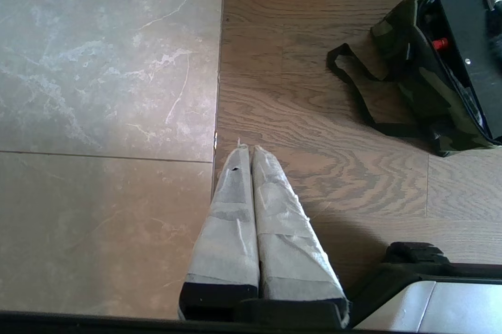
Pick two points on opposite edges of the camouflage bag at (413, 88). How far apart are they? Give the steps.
Physical size ≈ 28.7 cm
Edges: (375, 25), (452, 153)
Size in pixels = √((452 − 375)² + (153 − 25)²) = 149 px
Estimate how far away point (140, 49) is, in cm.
62.5
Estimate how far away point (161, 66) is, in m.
0.623
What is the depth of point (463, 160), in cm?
60.5
